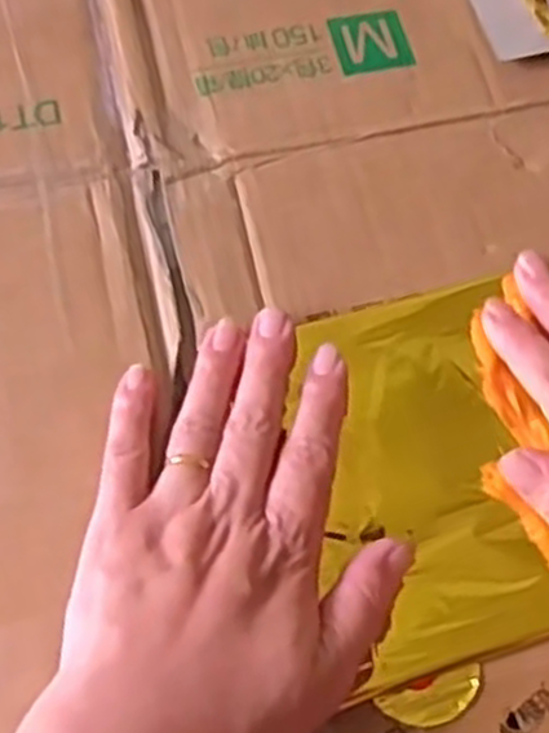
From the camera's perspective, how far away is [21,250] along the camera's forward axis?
0.399 metres

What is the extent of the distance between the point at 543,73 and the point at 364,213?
0.360 ft

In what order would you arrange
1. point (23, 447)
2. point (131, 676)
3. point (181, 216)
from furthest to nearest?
point (181, 216), point (23, 447), point (131, 676)

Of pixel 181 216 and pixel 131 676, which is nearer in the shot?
pixel 131 676

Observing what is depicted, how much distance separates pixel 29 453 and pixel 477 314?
6.95 inches

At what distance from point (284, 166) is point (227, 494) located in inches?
5.84

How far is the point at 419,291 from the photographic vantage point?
1.310 feet

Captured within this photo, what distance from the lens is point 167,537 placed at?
0.334 meters

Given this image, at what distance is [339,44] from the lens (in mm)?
444

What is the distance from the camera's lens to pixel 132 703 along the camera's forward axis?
0.958 feet

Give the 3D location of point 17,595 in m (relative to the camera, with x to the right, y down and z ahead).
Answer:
(-0.088, 0.078, 0.353)

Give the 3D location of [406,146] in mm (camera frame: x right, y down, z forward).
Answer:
(56, -94, 424)

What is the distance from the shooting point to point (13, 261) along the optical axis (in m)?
0.397

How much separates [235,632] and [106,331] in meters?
0.131

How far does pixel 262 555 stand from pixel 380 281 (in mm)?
126

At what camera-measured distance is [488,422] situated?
37.8 cm

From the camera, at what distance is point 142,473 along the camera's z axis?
35.3 cm

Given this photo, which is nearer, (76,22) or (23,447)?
(23,447)

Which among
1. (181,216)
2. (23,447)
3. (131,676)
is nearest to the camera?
(131,676)

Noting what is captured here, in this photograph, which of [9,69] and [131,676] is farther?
[9,69]

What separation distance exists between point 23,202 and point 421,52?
186mm

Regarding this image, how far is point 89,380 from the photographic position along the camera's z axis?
379 mm

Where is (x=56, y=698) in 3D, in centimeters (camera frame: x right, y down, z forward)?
(-6.2, 9.4, 29.5)
